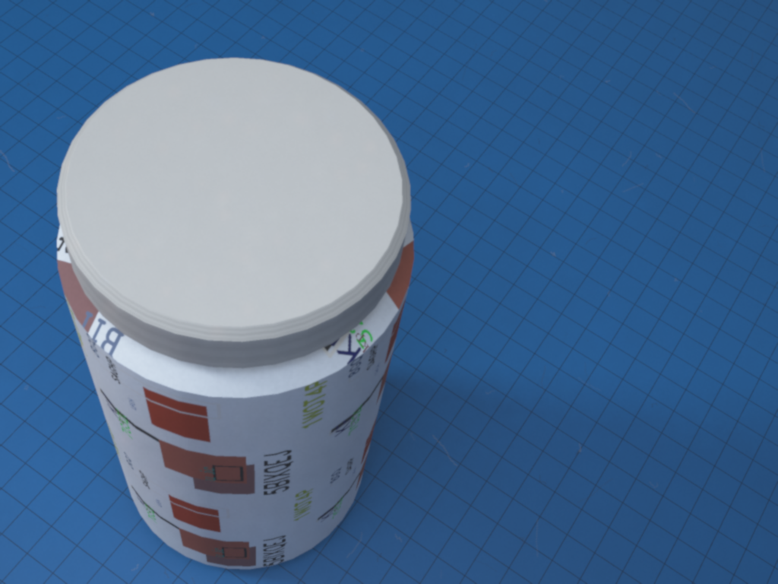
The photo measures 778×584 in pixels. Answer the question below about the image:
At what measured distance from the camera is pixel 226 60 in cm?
21.5

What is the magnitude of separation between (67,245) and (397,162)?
0.222ft

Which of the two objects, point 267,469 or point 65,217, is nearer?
point 65,217

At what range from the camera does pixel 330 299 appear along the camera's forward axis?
0.614 feet

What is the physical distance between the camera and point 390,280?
203 mm

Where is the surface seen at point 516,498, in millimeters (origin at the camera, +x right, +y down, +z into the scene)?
(42, 69, 330)

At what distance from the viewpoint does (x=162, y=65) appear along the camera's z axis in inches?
16.13

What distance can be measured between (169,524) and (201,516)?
0.024 meters

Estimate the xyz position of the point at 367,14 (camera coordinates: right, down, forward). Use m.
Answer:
(-0.010, -0.122, 0.438)

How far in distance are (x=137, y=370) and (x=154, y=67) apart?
242 millimetres

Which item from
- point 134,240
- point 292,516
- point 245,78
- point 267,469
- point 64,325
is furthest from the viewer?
point 64,325

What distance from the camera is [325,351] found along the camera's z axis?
0.656 ft

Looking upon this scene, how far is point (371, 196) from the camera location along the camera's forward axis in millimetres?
200

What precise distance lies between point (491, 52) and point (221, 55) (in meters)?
0.116

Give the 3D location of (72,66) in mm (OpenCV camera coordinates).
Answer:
(-129, -92, 404)

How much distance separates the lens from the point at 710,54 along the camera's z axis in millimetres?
449

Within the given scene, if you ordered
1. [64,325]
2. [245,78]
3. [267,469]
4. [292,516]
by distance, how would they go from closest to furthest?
1. [245,78]
2. [267,469]
3. [292,516]
4. [64,325]

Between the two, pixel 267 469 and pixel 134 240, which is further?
pixel 267 469

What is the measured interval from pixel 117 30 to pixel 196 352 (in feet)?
0.889

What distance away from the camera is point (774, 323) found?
377 mm

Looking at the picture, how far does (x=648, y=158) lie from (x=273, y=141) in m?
0.247

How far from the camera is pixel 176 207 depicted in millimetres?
194
